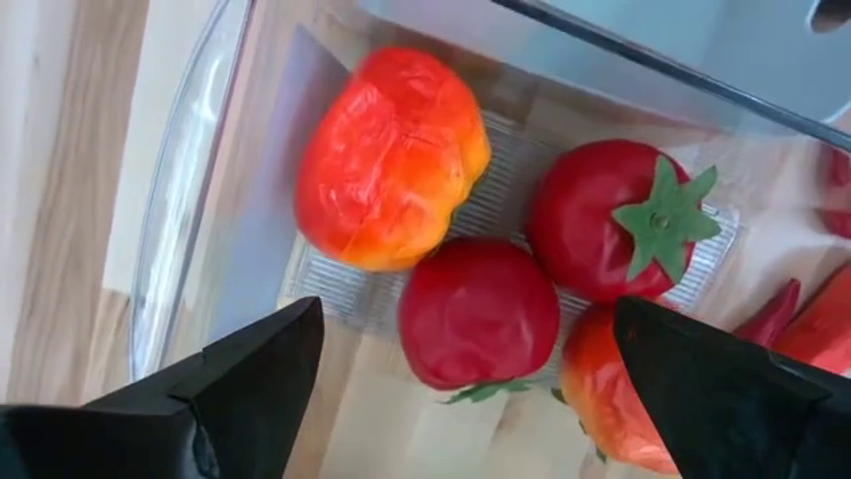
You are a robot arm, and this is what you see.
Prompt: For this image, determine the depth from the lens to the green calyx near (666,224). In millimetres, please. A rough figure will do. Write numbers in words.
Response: one hundred forty-seven millimetres

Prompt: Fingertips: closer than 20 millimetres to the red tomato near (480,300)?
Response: no

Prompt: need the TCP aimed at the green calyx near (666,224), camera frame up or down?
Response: up

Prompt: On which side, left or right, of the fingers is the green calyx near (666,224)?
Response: right

